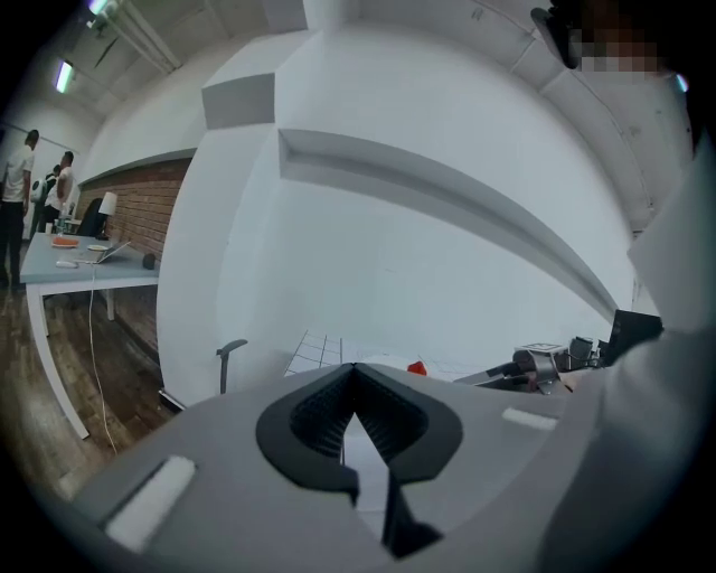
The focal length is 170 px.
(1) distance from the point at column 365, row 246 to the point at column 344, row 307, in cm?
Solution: about 25.9cm
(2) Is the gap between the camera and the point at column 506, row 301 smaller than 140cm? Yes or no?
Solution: yes
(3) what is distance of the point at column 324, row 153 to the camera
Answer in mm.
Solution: about 621mm
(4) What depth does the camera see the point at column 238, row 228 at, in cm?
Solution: about 50.4cm
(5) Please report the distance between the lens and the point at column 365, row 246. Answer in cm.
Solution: about 66.6cm
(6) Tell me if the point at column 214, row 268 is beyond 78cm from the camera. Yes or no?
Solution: no
